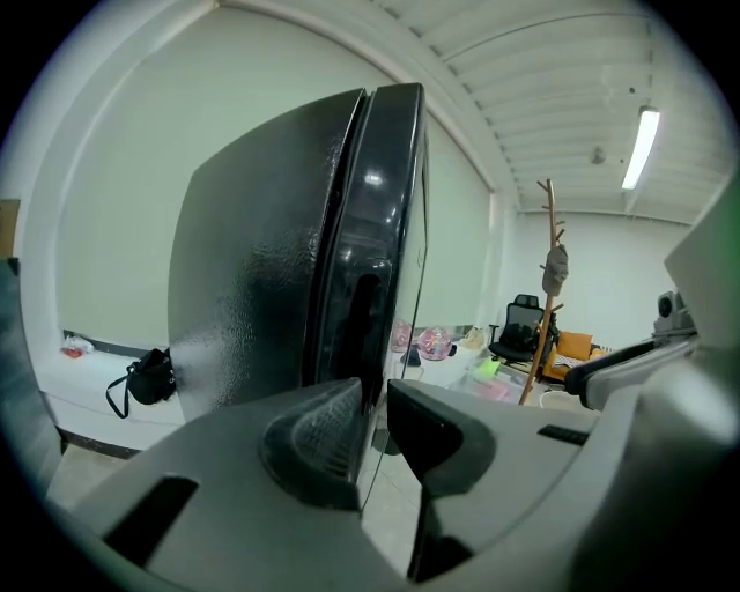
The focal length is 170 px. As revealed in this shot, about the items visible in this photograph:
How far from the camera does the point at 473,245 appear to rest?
1864mm

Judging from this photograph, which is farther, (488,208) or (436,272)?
(488,208)

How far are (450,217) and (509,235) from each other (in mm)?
1550

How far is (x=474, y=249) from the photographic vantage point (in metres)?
1.898

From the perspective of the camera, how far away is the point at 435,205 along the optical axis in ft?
4.342

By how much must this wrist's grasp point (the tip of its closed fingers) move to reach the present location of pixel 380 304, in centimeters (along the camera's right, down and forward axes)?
(-0.3, -4.5, -0.6)

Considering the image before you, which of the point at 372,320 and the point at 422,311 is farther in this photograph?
the point at 422,311

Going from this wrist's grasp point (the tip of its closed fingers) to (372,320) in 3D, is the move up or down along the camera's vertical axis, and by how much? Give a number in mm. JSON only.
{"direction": "up", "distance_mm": 35}

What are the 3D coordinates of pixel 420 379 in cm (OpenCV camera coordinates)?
(32.3, 60.6, 109.5)

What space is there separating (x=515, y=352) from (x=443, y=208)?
1.914 m

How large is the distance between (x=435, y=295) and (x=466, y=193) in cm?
122.4

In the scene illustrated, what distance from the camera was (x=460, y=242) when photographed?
165.9 cm

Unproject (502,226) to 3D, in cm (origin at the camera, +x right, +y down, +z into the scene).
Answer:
(181.2, -91.6, 203.8)

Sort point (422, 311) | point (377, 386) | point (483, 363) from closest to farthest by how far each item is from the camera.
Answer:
point (377, 386) → point (422, 311) → point (483, 363)

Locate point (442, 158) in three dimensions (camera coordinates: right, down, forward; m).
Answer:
(0.634, -1.214, 1.313)

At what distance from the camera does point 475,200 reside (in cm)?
180.4

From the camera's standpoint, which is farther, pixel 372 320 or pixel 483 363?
pixel 483 363

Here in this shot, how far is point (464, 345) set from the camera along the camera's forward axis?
6.080ft

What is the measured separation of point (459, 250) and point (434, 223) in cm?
51.5

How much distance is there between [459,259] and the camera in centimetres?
168.0

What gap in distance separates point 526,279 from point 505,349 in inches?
60.01

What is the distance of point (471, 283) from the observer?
1.951 m

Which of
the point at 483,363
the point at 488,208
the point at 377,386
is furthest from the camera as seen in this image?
the point at 488,208

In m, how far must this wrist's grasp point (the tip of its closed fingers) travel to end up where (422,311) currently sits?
1.369

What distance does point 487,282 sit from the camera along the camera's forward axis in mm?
2161

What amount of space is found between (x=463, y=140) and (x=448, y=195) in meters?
0.772
